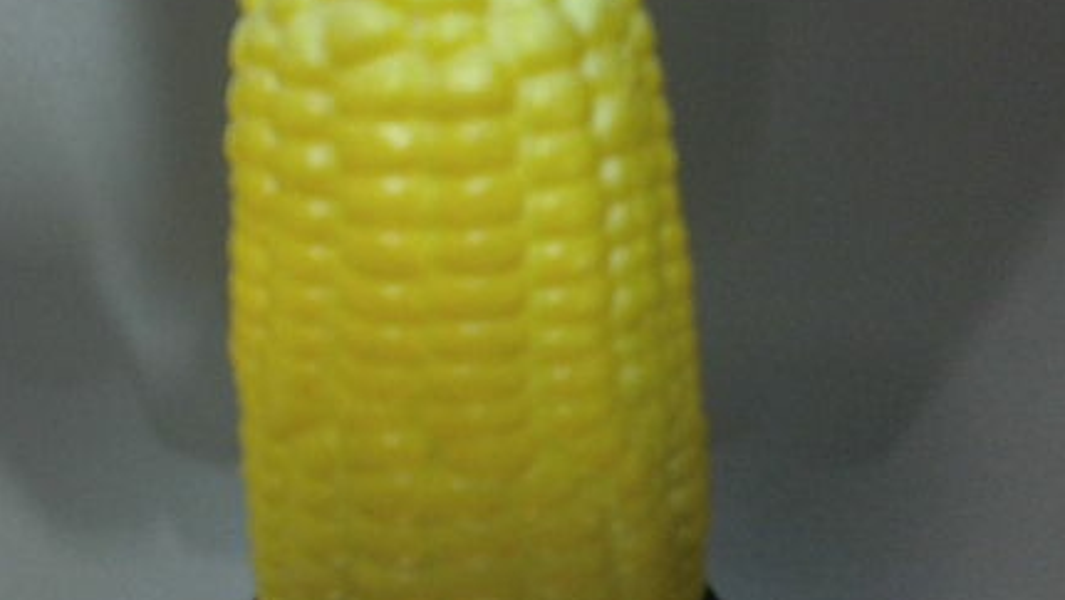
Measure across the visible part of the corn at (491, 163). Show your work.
Actual size ≈ 3.8 cm
Edges: (233, 185), (672, 149)
Size in the image = √((672 − 233)² + (185 − 149)²) = 440 px
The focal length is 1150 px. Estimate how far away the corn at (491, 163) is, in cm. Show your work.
Depth = focal length × actual size / size in the image = 1150 × 3.8 / 440 = 9.9 cm
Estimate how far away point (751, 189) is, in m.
0.136
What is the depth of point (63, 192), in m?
0.135
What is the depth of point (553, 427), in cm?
9.4
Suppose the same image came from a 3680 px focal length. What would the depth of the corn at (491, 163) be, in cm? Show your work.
Depth = focal length × actual size / size in the image = 3680 × 3.8 / 440 = 31.8 cm
